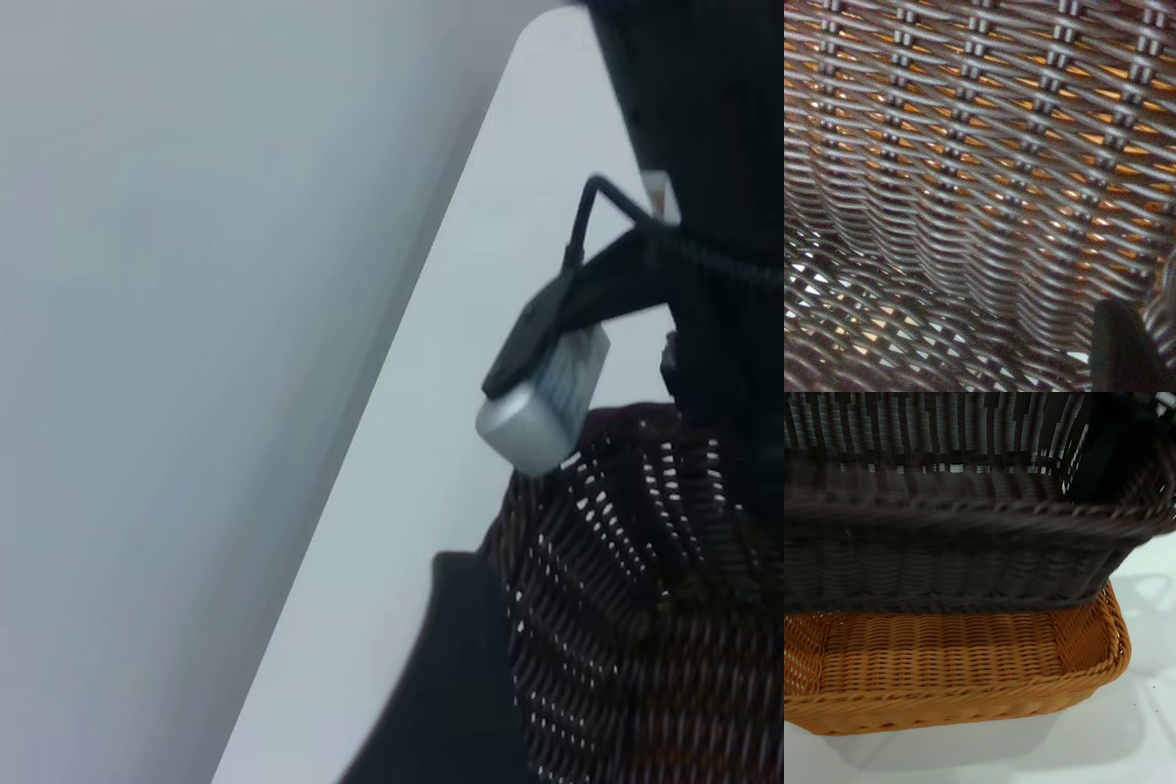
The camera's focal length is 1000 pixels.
1. the depth at the surface at (188, 139) in centimetres? Digits only.
65.2
2. closer to camera: the surface at (621, 157) or the surface at (399, 270)?
surface at (621, 157)
3. What's the camera depth reading for the surface at (180, 387) in centimetres? Digits only.
67.8
4. Camera-to-surface at (589, 156) range in centimetres? Digits only.
76.3
5. Measure the surface at (180, 387) to the surface at (259, 524), straight line. Give it in centimetres. Digits only.
13.9
